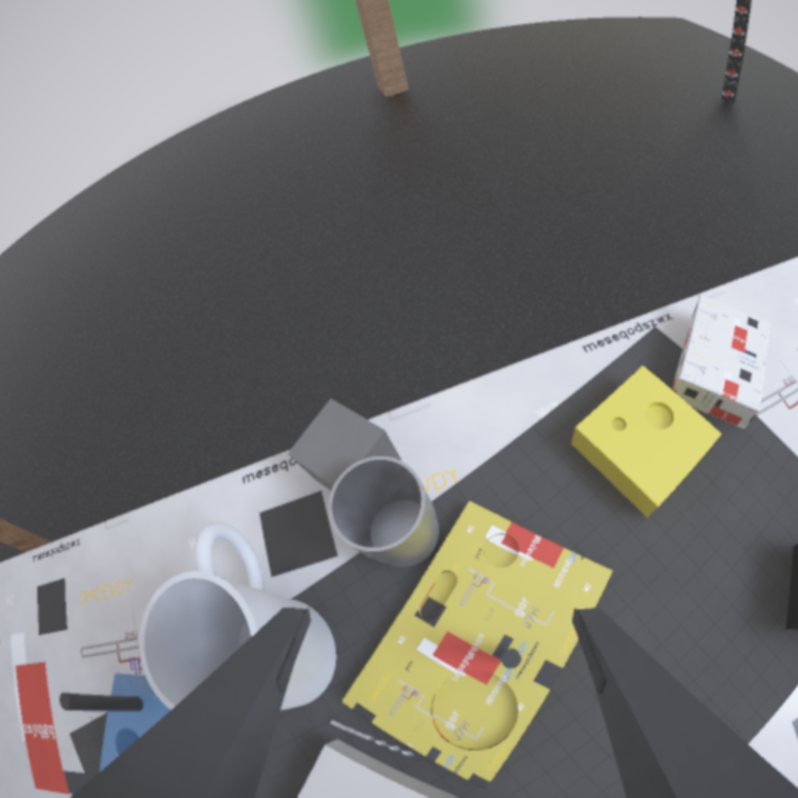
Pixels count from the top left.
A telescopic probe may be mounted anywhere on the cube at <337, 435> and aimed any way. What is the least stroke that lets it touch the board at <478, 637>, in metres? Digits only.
0.059

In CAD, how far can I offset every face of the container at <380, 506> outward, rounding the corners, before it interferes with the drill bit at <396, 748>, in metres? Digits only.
0.108

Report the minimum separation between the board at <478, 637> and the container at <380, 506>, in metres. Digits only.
0.005

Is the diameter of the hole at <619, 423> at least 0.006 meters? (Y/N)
Y

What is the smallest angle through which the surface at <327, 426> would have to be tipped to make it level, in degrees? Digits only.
0

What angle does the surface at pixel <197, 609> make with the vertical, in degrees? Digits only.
0

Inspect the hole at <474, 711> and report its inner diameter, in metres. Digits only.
0.050

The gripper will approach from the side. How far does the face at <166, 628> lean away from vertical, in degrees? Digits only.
0

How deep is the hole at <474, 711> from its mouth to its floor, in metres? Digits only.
0.006

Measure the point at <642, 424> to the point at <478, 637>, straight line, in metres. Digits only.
0.165

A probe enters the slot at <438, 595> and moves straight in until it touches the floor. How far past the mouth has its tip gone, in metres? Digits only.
0.006

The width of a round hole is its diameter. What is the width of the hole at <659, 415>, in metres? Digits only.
0.020

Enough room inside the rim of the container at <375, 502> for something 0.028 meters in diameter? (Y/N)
Y

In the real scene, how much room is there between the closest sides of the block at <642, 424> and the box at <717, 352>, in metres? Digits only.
0.010

